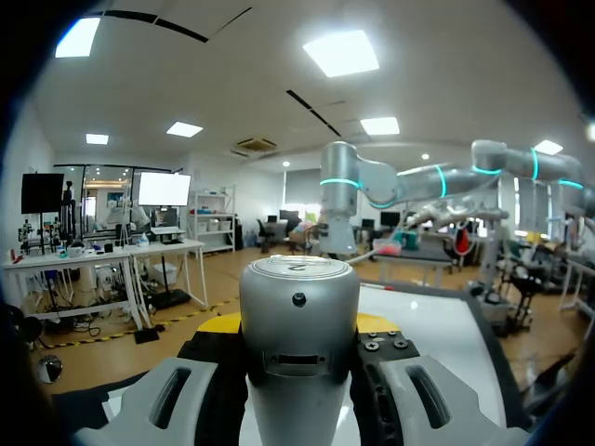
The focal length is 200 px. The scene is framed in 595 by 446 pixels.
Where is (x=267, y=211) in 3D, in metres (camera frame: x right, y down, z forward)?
(-1.104, -0.589, 6.188)

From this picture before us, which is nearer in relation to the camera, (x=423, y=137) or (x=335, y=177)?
(x=335, y=177)

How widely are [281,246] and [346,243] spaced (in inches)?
214.93

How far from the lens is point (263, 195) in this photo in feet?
19.804

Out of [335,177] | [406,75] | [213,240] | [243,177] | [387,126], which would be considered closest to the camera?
[335,177]

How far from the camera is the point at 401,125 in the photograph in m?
2.725

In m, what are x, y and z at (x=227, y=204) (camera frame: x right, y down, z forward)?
(-2.045, -0.686, 5.103)

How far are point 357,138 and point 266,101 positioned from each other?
2045 millimetres

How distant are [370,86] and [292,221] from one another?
14.449 feet

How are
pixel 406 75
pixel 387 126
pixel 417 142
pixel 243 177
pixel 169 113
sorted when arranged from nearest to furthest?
pixel 406 75, pixel 169 113, pixel 387 126, pixel 417 142, pixel 243 177

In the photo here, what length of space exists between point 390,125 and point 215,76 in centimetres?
275.2

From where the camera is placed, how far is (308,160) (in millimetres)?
4964

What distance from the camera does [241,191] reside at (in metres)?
5.409

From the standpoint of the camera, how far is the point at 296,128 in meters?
3.277

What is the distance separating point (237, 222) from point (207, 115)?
3.189 meters

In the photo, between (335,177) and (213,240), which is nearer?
(335,177)

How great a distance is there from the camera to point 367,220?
16.467 ft

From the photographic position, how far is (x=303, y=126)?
125.60 inches

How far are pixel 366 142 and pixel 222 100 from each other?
2.851m

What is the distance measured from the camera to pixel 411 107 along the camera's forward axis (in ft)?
6.787

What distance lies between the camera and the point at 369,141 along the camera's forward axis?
3602 millimetres

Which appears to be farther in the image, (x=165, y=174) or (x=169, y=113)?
(x=169, y=113)

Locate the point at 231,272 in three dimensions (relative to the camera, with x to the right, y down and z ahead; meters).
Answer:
(-1.214, 0.743, 3.214)
